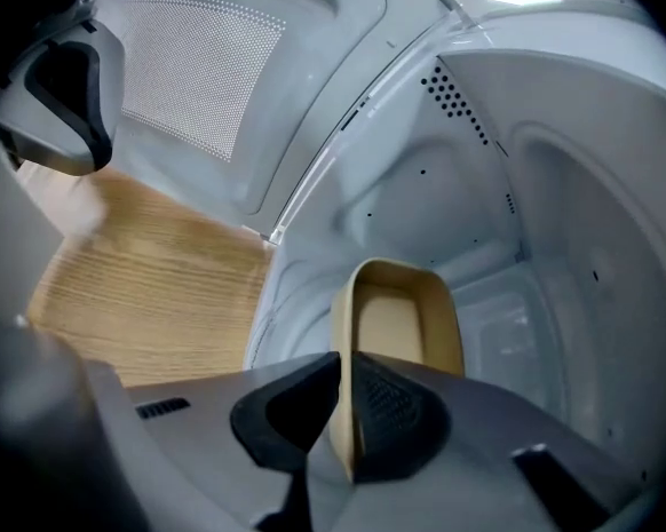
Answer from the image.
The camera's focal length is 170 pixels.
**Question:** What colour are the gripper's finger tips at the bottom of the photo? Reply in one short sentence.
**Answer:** The finger tips are black.

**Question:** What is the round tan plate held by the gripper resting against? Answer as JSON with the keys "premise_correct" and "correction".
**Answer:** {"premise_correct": false, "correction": "The tan item in the gripper is not a round plate; it is a deep, roughly rectangular container with rounded corners."}

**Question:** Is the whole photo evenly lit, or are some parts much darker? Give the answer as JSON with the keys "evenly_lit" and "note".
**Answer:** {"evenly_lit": false, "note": "The middle and right are fairly bright, while the lower left corner is very dark."}

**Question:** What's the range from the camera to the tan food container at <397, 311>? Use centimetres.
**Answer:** 14.8 centimetres

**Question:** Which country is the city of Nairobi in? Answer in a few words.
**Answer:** Kenya

